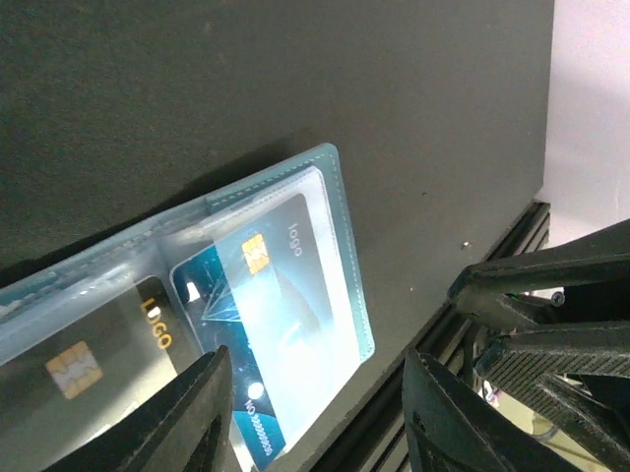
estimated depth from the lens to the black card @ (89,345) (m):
0.088
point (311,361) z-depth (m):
0.150
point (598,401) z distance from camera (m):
0.120
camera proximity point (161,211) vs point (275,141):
point (161,211)
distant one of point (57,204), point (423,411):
point (57,204)
